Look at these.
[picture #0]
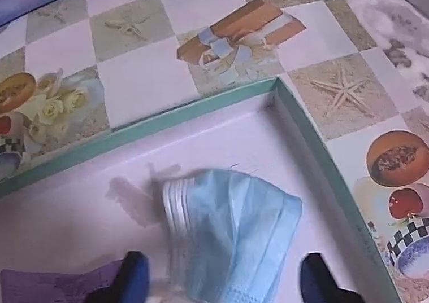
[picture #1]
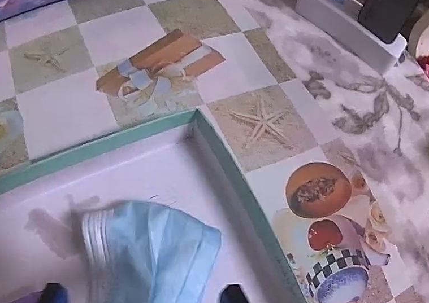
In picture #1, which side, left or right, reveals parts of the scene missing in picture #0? Right.
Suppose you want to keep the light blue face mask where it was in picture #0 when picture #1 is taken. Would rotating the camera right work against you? Yes.
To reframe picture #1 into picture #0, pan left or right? Left.
